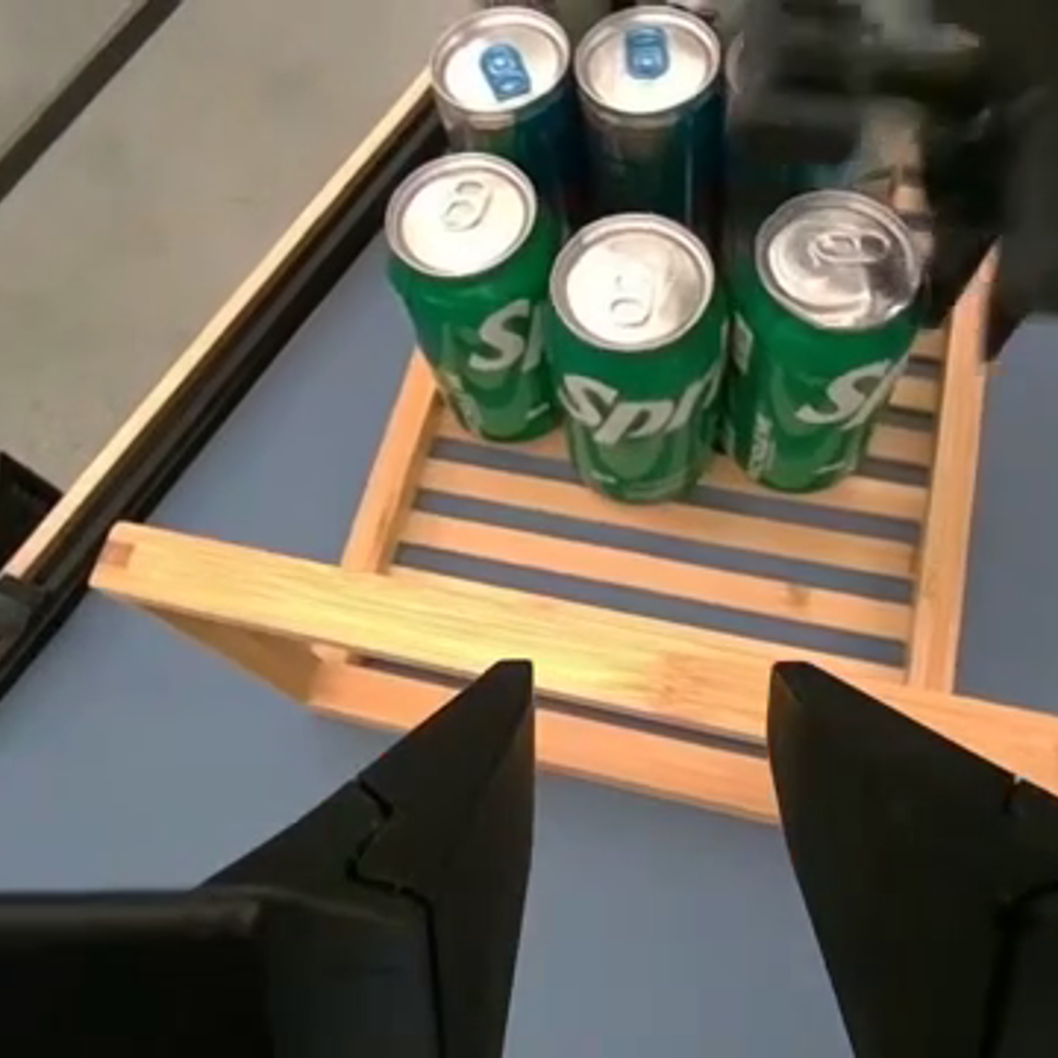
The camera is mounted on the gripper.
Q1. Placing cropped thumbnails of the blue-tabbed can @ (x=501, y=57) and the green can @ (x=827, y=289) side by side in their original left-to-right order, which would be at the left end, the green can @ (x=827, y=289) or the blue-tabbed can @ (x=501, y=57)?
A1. the blue-tabbed can

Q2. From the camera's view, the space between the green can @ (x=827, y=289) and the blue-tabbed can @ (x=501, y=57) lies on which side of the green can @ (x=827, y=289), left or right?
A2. left

